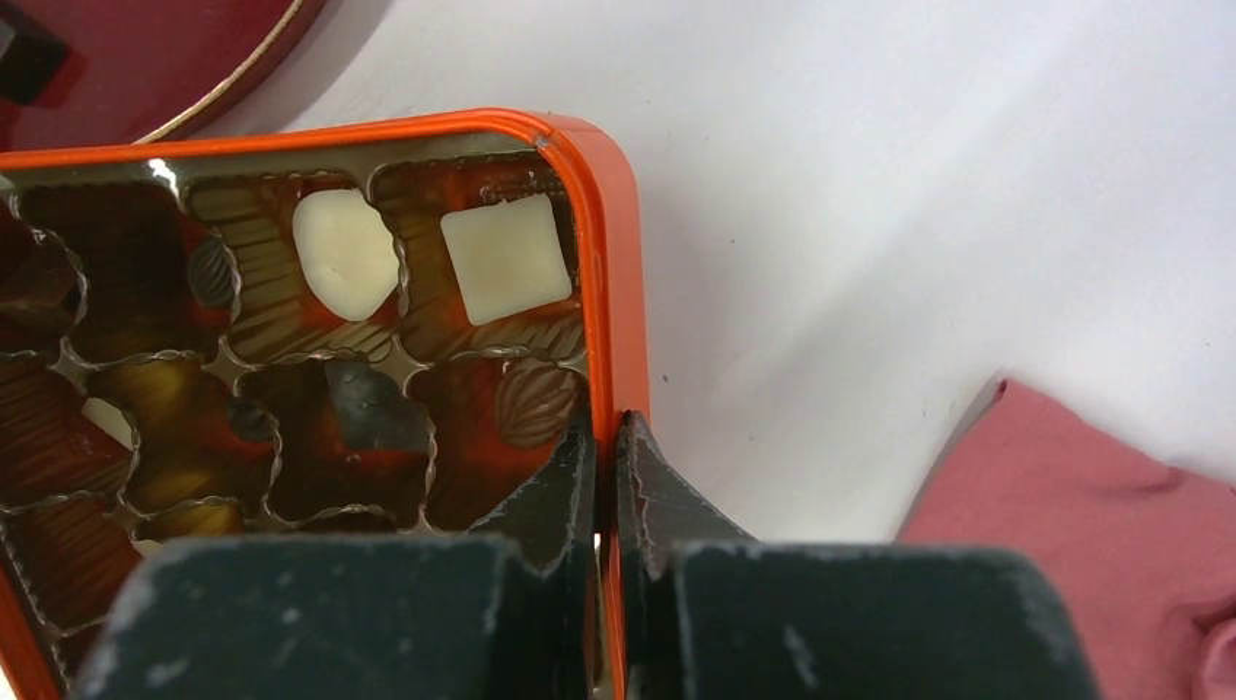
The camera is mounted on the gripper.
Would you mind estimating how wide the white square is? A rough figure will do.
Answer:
around 27 millimetres
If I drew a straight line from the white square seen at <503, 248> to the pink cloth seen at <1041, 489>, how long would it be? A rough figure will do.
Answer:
around 228 millimetres
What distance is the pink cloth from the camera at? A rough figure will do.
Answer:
around 244 millimetres
